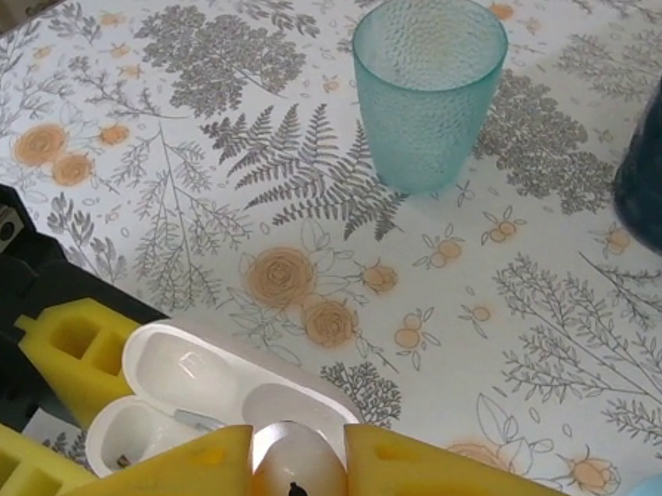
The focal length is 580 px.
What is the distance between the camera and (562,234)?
1.125 ft

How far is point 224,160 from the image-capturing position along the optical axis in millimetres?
389

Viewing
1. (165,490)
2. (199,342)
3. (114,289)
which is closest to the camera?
(165,490)

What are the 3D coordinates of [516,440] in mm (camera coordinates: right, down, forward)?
(88, 92, 284)

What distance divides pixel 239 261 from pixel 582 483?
0.688 ft

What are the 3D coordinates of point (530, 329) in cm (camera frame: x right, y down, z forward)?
(10.5, 4.3, 31.3)

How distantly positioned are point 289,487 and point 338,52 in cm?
39.7

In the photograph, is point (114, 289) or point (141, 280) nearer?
point (114, 289)

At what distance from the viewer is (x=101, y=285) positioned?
0.151 metres

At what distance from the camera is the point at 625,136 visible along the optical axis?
1.241ft

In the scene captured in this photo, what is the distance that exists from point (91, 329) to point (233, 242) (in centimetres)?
20.9

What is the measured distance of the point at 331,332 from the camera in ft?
1.044

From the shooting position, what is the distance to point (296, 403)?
12.7 centimetres

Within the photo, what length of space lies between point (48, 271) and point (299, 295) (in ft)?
0.635

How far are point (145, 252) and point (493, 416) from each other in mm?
219

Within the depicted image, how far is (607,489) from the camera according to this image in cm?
27.1

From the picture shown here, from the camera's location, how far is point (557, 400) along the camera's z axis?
29.3 cm

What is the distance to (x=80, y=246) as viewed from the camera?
14.09 inches

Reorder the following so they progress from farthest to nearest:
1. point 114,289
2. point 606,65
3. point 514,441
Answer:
point 606,65
point 514,441
point 114,289

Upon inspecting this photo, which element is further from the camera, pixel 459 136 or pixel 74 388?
pixel 459 136

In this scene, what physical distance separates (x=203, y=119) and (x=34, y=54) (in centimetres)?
18.0

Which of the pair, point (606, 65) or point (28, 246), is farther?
point (606, 65)

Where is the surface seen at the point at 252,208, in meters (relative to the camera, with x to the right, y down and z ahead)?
(-0.050, -0.025, 0.366)
